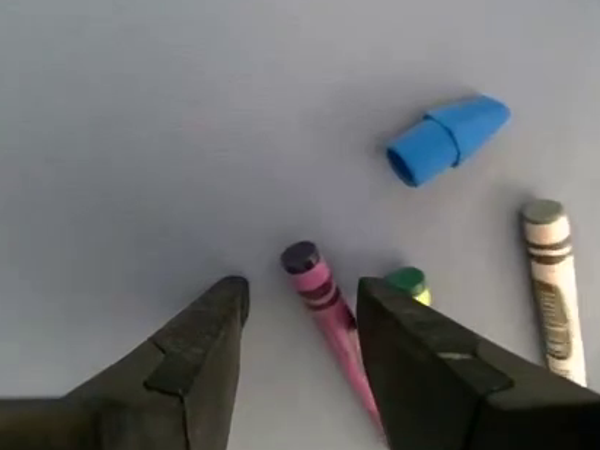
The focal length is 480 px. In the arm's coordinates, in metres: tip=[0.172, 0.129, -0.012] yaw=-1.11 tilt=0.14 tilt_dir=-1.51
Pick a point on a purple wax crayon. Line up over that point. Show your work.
Purple wax crayon: pixel (332, 326)
Spot straight below the gripper: (296, 309)
Offset right in the picture ≈ 0.007 m
Offset up in the picture ≈ -0.002 m
Picture right, in the arm's axes = (cos(yaw), sin(yaw)) = (cos(-1.11), sin(-1.11)) = (0.445, -0.896)
Picture up, in the arm's axes = (-sin(yaw), cos(yaw)) = (0.896, 0.445)
Move = offset right × picture right + offset up × picture up = 0.007 × (0.445, -0.896) + (-0.002) × (0.896, 0.445) = (0.001, -0.007) m
New position = tip + move = (0.172, 0.129) + (0.001, -0.007) = (0.173, 0.122) m
Length of the move = √(0.001² + (-0.007)²) = 0.007 m
Lined up already (within 0.02 m)? 0.007 < 0.02, so yes
